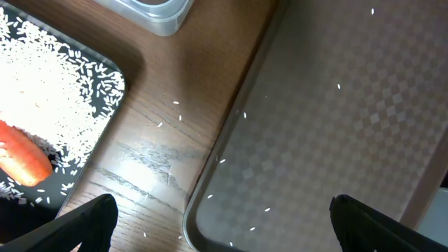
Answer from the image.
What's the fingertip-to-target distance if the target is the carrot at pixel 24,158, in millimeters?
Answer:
214
